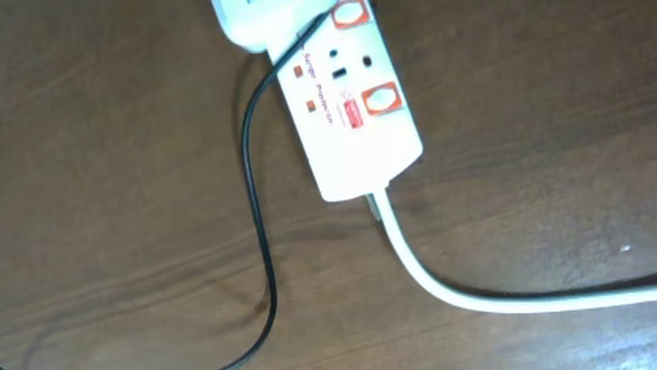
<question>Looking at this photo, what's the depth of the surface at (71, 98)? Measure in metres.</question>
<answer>Roughly 0.357 metres.</answer>
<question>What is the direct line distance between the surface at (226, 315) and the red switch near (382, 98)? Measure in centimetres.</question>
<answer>Roughly 17.9 centimetres.</answer>
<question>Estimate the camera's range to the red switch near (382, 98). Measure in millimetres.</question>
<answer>Roughly 307 millimetres.</answer>
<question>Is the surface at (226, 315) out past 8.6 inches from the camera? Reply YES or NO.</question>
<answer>YES.</answer>
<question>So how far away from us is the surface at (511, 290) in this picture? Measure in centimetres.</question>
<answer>Roughly 32.8 centimetres.</answer>
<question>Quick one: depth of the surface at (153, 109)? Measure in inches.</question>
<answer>Roughly 13.8 inches.</answer>
